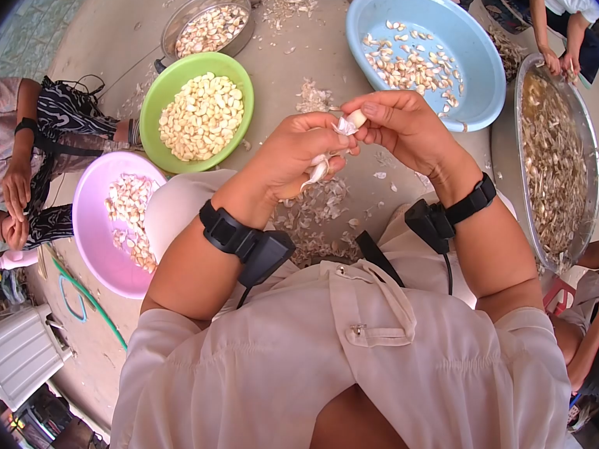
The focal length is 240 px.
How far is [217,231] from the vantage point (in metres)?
0.226

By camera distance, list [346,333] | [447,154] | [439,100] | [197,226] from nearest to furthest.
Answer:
[346,333] → [447,154] → [197,226] → [439,100]

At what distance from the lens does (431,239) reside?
0.249 m

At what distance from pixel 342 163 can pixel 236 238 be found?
0.132 m

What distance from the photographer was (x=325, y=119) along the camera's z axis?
218 mm

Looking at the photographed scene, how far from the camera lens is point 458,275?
0.927 feet

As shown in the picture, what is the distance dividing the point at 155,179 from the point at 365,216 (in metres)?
0.578

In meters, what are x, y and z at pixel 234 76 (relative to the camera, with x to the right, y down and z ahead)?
(-0.184, -0.410, 0.551)

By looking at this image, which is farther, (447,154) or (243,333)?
(447,154)

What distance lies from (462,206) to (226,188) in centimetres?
24.8

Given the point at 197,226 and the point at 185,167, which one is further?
the point at 185,167

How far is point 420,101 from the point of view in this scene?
19.3cm

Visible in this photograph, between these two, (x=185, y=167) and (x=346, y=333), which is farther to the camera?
(x=185, y=167)

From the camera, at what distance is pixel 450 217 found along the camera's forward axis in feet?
0.751

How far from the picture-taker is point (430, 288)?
1.016ft

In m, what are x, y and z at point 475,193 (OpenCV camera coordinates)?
(0.183, -0.032, 0.196)

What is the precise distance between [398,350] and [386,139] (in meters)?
0.216

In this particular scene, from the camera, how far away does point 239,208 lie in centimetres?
22.6

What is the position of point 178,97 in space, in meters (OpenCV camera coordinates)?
(-0.357, -0.370, 0.560)

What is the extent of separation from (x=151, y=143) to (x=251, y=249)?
552mm

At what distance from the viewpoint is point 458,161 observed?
194 millimetres

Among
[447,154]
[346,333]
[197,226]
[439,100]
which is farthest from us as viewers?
[439,100]

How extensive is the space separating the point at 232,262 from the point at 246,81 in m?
0.485
